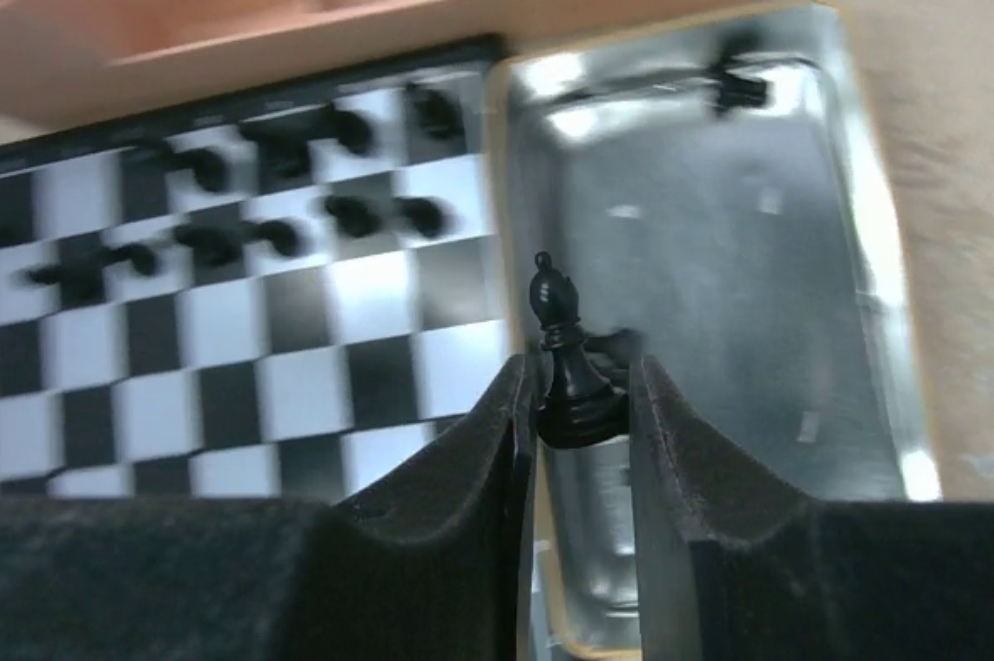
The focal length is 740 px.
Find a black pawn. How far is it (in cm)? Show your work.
Position in the image: (586, 405)
Edges: (574, 287), (584, 445)
Apparent span = √((584 − 574)² + (445 − 287)²) = 158 px
Physical span ≈ 3.1 cm
Distance = focal length × physical span / apparent span = 740 × 3.1 / 158 = 14.5 cm
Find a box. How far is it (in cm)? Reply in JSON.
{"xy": [75, 4], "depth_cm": 25.5}
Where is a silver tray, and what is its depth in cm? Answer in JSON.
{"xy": [714, 220], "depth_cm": 26.9}
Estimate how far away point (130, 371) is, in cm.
28.7
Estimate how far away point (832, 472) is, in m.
0.252
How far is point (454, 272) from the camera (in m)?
0.269
